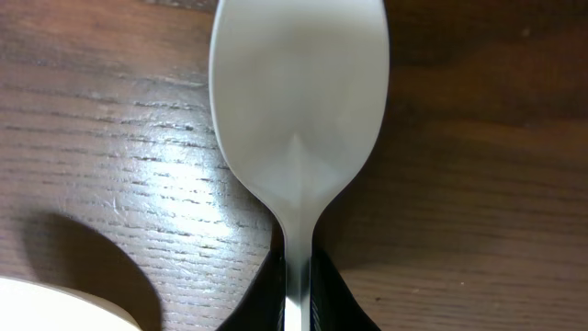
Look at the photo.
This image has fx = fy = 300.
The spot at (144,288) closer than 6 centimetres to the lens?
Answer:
No.
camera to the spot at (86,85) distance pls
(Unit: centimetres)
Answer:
7.3 centimetres from the camera.
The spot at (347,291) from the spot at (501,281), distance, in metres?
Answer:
Best guess: 0.069 metres.
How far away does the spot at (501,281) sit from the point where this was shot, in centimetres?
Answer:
The spot at (501,281) sits about 10.0 centimetres away.
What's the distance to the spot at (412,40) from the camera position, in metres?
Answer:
0.068 metres, roughly.
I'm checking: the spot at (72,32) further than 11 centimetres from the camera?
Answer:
No.
